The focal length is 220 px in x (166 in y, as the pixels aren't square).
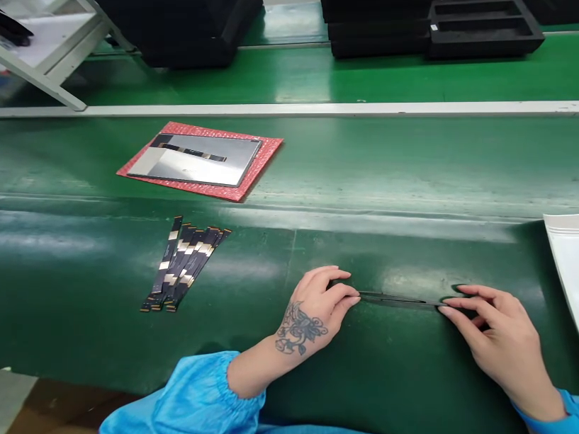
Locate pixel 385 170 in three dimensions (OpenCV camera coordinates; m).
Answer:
(0.170, -0.108, 0.370)

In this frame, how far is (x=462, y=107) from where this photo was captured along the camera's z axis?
395mm

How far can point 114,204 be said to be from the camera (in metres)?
0.461

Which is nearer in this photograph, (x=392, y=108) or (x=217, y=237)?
(x=217, y=237)

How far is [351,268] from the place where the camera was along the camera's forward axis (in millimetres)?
295

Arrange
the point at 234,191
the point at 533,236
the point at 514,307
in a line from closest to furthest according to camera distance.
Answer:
the point at 514,307 → the point at 533,236 → the point at 234,191

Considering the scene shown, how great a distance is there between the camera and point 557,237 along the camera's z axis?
22.9cm

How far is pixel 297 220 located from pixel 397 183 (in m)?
0.188

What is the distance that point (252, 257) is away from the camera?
0.342m

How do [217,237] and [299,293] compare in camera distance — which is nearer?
[299,293]

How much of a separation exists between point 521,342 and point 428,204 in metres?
0.239

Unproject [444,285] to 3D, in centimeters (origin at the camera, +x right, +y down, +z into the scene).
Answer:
(20.4, 12.0, 25.6)

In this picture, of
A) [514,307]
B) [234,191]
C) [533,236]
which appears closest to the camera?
[514,307]

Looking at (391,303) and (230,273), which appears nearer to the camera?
(391,303)

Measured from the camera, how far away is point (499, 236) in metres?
0.265

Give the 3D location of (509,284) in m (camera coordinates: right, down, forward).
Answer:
(0.284, 0.116, 0.237)

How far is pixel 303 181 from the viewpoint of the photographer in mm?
401

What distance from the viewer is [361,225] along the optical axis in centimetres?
31.9

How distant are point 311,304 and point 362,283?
3.52 inches

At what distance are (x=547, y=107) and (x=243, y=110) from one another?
1.974 feet

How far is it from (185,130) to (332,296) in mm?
541

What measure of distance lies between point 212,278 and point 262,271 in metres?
0.078

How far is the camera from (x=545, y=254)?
0.238 m
